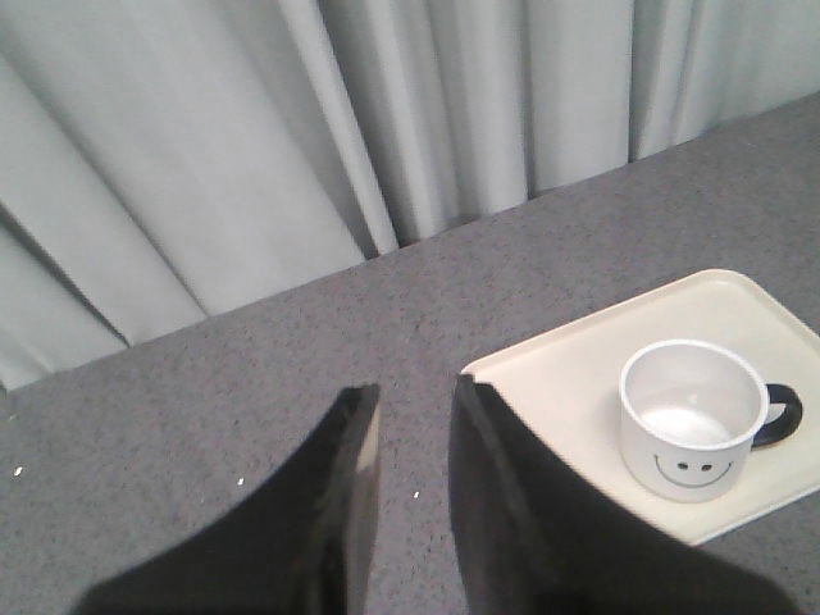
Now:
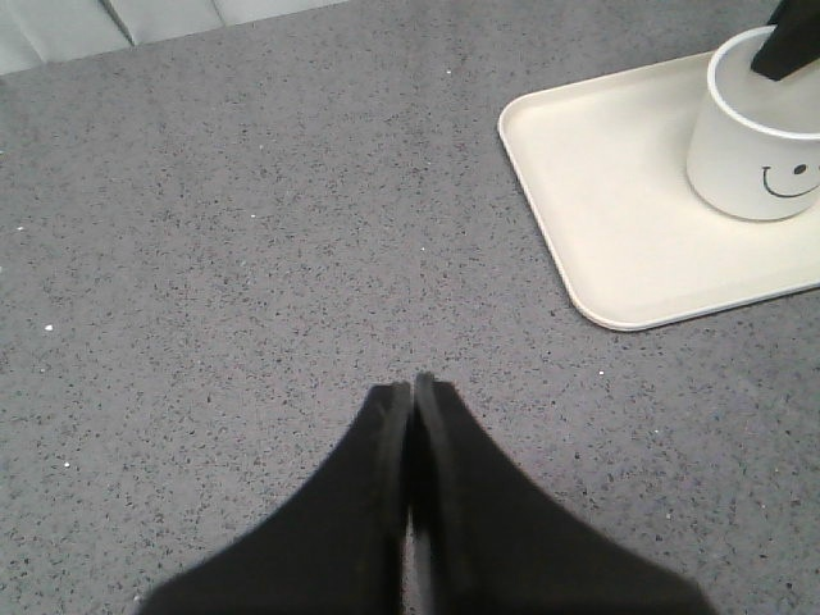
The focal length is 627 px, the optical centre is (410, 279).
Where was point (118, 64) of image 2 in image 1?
[118, 367]
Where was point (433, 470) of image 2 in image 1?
on the gripper
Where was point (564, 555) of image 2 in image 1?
on the gripper
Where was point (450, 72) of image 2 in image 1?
[407, 341]
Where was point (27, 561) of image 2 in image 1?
out of view
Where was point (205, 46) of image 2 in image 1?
[195, 339]
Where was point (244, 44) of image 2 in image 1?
[228, 333]
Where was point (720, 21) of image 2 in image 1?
[620, 269]
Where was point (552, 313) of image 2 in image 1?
hidden
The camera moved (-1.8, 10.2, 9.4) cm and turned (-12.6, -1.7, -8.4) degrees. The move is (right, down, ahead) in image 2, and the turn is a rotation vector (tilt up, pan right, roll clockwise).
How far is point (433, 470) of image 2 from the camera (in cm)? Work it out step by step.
In image 1: it moves with the camera, so can't triangulate
Estimated depth ≈ 9.3 cm
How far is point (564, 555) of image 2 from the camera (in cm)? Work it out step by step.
In image 1: it moves with the camera, so can't triangulate
Estimated depth ≈ 6.6 cm
